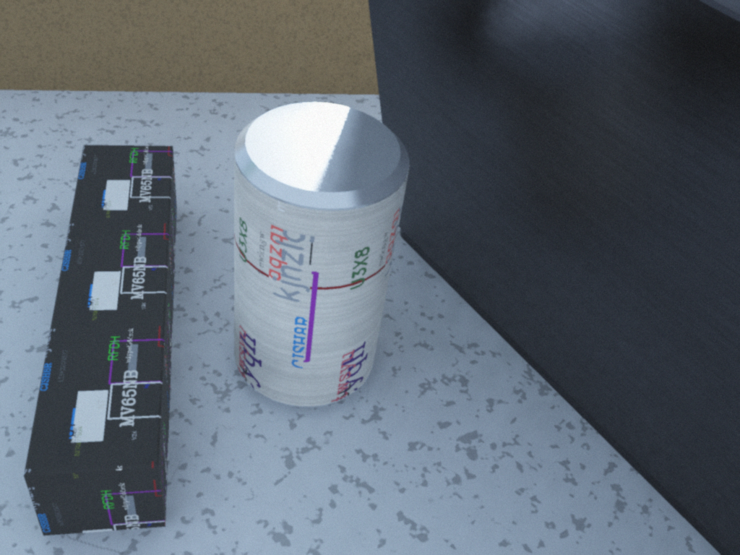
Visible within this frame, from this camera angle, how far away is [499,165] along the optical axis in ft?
1.047

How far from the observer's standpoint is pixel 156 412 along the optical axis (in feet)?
0.981

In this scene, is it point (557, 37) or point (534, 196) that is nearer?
point (557, 37)

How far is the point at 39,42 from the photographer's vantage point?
49.7cm

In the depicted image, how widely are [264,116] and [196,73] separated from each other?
244 millimetres

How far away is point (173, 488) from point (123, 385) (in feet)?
0.164

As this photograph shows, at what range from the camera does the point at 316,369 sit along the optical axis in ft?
1.113

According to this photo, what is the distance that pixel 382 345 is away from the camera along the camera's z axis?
394mm

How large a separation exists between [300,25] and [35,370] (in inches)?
10.99

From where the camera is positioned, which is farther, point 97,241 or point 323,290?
point 97,241

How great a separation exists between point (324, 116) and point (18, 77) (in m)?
0.293

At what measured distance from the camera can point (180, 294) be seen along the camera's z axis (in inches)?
15.87

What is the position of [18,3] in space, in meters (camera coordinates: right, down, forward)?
(-0.210, -0.164, 0.478)

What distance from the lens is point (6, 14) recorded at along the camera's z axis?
481 millimetres

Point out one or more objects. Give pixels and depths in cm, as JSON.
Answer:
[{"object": "can", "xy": [313, 248], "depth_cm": 29.1}]

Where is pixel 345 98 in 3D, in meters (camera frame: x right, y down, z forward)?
(-0.017, -0.124, 0.555)

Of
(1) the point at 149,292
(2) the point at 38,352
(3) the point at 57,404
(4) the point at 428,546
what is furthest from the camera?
(2) the point at 38,352

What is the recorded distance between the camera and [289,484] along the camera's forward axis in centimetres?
33.3
